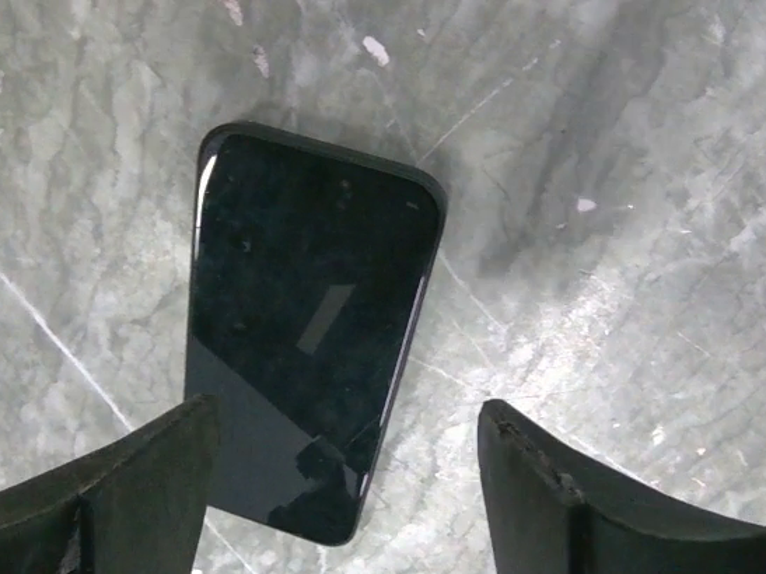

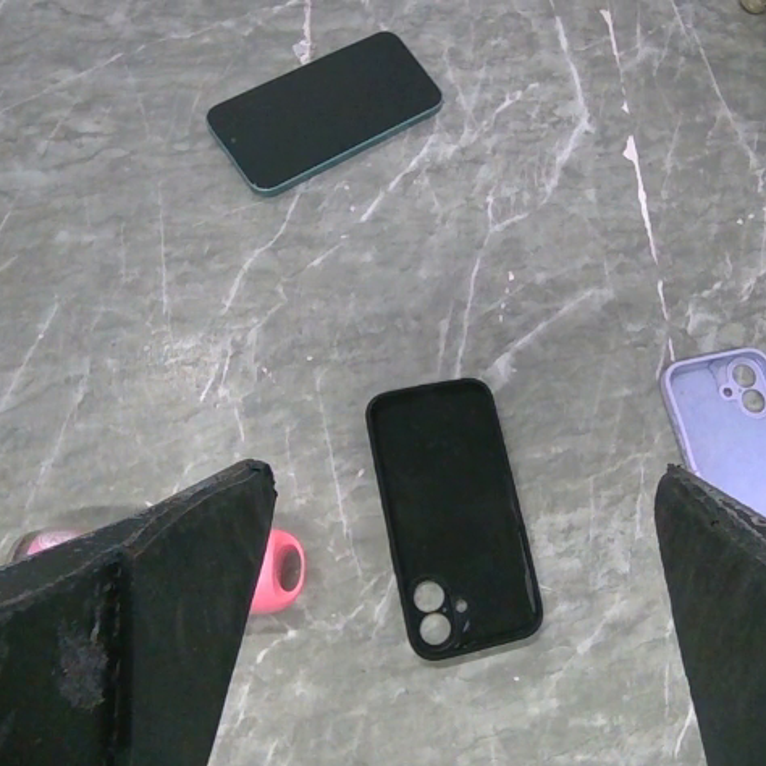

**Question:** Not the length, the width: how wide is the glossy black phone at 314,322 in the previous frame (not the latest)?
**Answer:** 0.070 m

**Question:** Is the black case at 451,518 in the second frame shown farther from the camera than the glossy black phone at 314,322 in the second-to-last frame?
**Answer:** Yes

